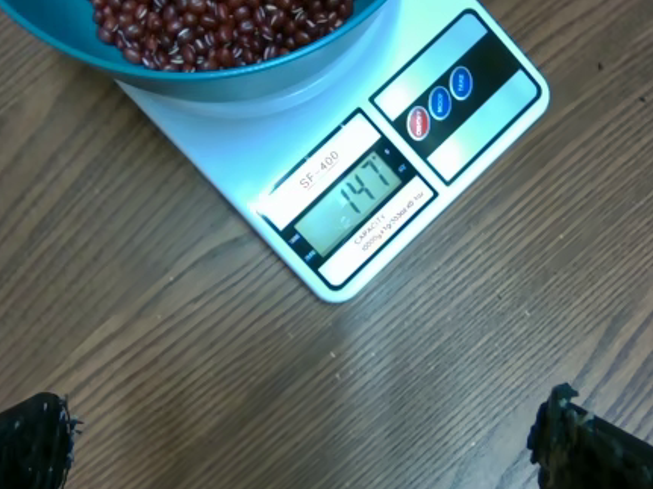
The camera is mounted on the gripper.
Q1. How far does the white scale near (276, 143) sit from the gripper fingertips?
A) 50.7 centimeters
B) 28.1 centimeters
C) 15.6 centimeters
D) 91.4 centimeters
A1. C

